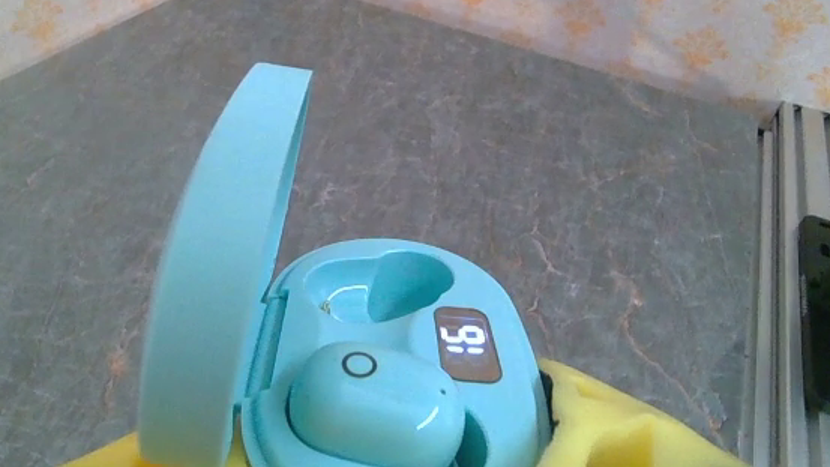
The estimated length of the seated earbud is 2 centimeters.
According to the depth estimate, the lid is 5 centimeters from the camera.
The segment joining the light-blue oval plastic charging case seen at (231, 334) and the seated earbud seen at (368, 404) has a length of 2 centimeters.
